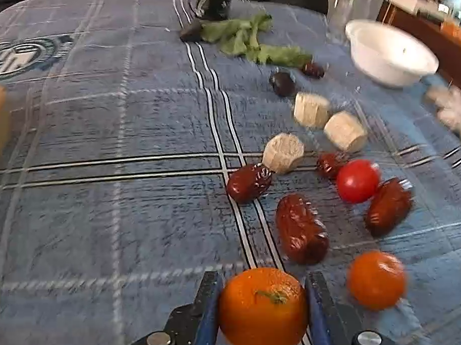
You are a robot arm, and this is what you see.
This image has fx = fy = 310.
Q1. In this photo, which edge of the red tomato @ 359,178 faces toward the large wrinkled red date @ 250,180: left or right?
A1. left

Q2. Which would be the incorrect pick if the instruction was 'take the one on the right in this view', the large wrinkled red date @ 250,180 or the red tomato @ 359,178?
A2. the large wrinkled red date

